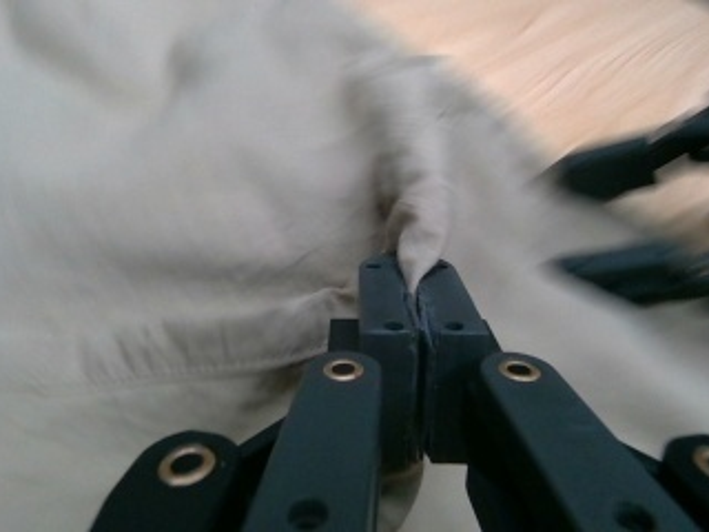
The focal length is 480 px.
Question: Tell me which of the spot at pixel 464,229 and the spot at pixel 122,23 is more distant from the lens.
Answer: The spot at pixel 122,23

Question: Estimate depth: the spot at pixel 623,417. A rough figure will do.
Answer: Around 162 millimetres

Question: What depth does the camera see the spot at pixel 366,140 at? A rough figure will do.
Answer: Around 217 millimetres

Question: How far would I have to move to get from the spot at pixel 455,231 to the spot at pixel 623,417 in a straight line? A rough figure will do.
Answer: Around 90 millimetres

Question: I'm trying to tell which is farther from the camera, the spot at pixel 182,231 or the spot at pixel 231,360.
Answer: The spot at pixel 182,231

